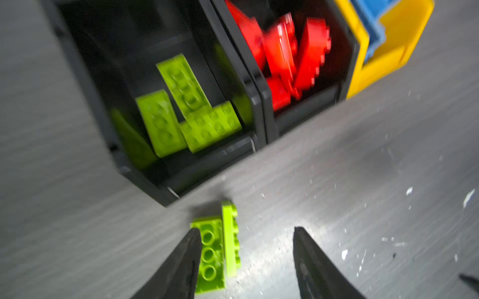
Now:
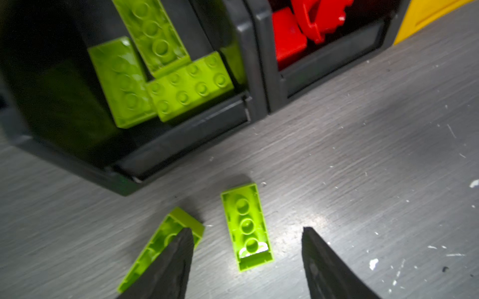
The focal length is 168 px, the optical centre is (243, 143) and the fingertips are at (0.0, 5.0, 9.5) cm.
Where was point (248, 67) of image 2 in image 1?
[256, 120]
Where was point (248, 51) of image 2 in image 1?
[257, 113]
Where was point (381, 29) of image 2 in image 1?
[337, 89]
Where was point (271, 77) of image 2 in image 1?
[270, 125]
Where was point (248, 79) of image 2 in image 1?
[255, 126]
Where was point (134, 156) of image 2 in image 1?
[178, 177]
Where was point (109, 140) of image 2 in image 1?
[152, 165]
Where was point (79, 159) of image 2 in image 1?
[149, 181]
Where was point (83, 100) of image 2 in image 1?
[133, 136]
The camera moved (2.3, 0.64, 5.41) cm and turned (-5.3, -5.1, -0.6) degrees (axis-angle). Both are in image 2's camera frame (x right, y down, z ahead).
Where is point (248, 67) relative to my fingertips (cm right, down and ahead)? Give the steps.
In image 1: (256, 120)
Lens distortion: small, but non-square pixels can throw off triangulation
Estimated depth ≈ 9.4 cm
Right of the camera ≈ 0.3 cm
Down from the camera ≈ -4.0 cm
Offset = (right, down, depth) - fingertips = (0.3, -4.0, 9.4) - (0.0, 5.0, 9.5) = (0.3, -9.0, -0.1) cm
Between the fingers? no
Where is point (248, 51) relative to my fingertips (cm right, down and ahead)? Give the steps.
In image 1: (257, 113)
Lens distortion: small
With the camera's turn undone = (257, 113) rotated by (5.3, 5.1, 0.6) degrees = (273, 96)
Parallax in y = 96 - 51 = 45 px
Pixels from centre = 96 - 143 = -47 px
Depth = (focal length * move down - pixels from centre * move ahead) / parallax = (168 * 0.64 - (-47) * 5.41) / 45 = (107.52 - (-254.27)) / 45 = 361.79 / 45 = 8.0 cm
Right of the camera ≈ 0.2 cm
Down from the camera ≈ -4.1 cm
Offset = (right, down, depth) - fingertips = (0.2, -4.1, 8.0) - (0.0, 5.0, 9.5) = (0.2, -9.1, -1.5) cm
Between the fingers? no
